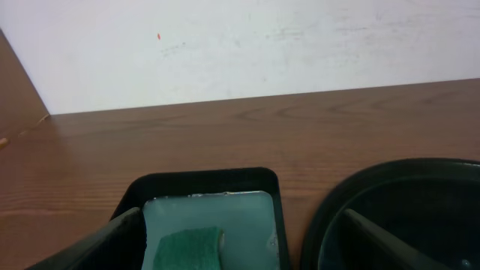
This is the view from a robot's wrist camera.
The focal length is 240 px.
Alignment to the green sponge at x=187, y=250, two components please: lateral and vertical.
A. 0.052 m left and 0.133 m down B. 0.052 m right and 0.133 m down C. 0.052 m right and 0.133 m up D. 0.052 m left and 0.133 m up
A.
Forward distance along the gripper's pointing direction, fingertips to the green sponge at x=187, y=250?
A. 0.131 m B. 0.066 m C. 0.046 m D. 0.093 m
D.
